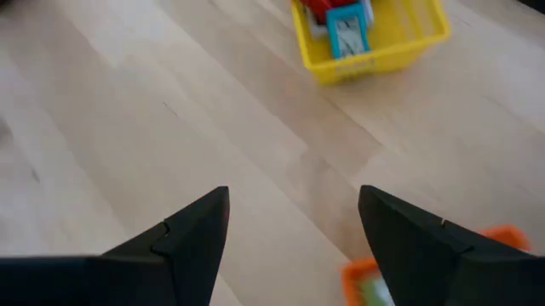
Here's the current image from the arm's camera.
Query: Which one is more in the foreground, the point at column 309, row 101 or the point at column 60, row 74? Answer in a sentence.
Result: In this photo, of the point at column 309, row 101 and the point at column 60, row 74, the one closer to the camera is the point at column 309, row 101.
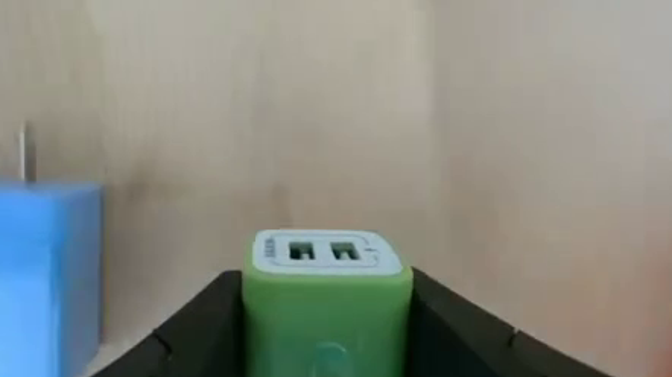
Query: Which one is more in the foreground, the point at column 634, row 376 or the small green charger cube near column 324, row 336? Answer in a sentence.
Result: In this photo, of the point at column 634, row 376 and the small green charger cube near column 324, row 336, the one closer to the camera is the small green charger cube near column 324, row 336.
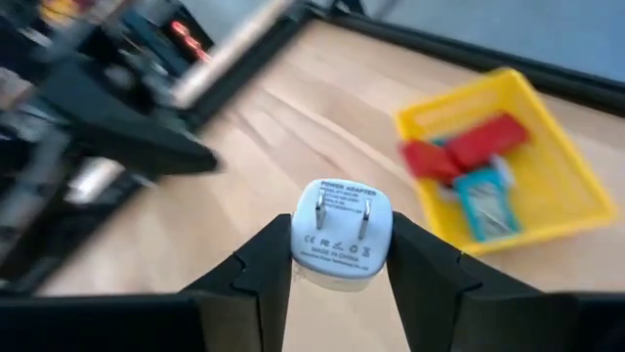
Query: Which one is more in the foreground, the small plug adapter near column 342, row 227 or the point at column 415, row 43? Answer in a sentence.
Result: In this photo, of the small plug adapter near column 342, row 227 and the point at column 415, row 43, the one closer to the camera is the small plug adapter near column 342, row 227.
